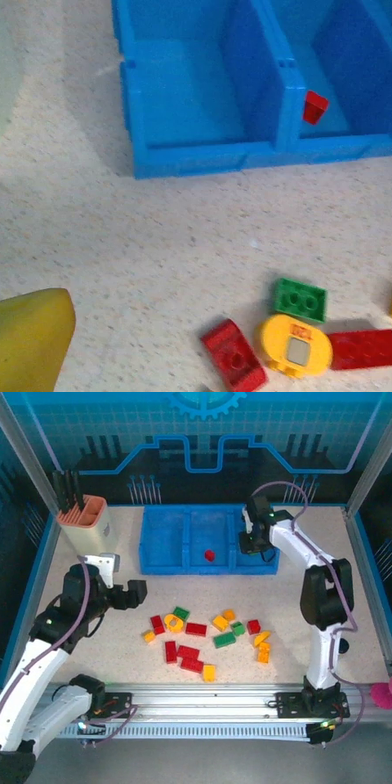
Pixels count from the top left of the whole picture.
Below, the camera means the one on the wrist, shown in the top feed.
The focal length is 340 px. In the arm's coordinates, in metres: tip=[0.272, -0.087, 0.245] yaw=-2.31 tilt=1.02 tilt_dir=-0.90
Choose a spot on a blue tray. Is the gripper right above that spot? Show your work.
Blue tray: pixel (203, 158)
Going straight down, the gripper lands at: (166, 356)
Gap right in the image ≈ 0.014 m
Gap up in the image ≈ 0.169 m
Image right, in the arm's axes = (cos(yaw), sin(yaw)) = (cos(-2.31), sin(-2.31)) = (-0.674, -0.739)
Image up, in the arm's axes = (-sin(yaw), cos(yaw)) = (0.739, -0.674)
Move = gap right × image right + gap up × image up = 0.014 × (-0.674, -0.739) + 0.169 × (0.739, -0.674) = (0.115, -0.124) m
New position = tip + move = (0.272, -0.087) + (0.115, -0.124) = (0.387, -0.211) m
Distance to move = √(0.115² + (-0.124)²) = 0.169 m
Lined up (within 0.02 m)? 0.169 ≥ 0.02, so no
